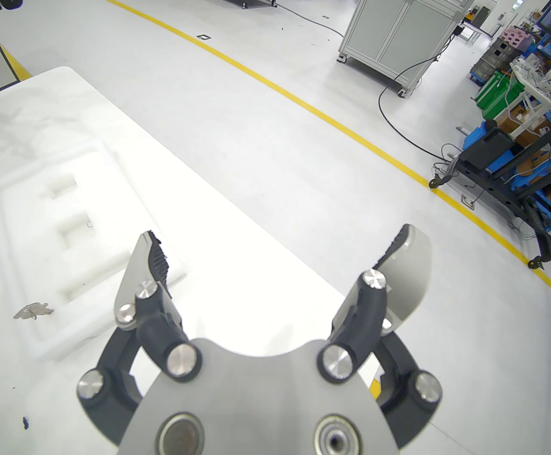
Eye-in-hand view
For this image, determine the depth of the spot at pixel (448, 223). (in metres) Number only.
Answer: 1.40
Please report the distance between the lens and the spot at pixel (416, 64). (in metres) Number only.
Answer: 2.00
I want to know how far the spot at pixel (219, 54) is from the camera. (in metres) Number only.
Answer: 1.85
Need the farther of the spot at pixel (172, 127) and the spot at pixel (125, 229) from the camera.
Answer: spot at pixel (172, 127)
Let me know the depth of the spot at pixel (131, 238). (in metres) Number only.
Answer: 0.31
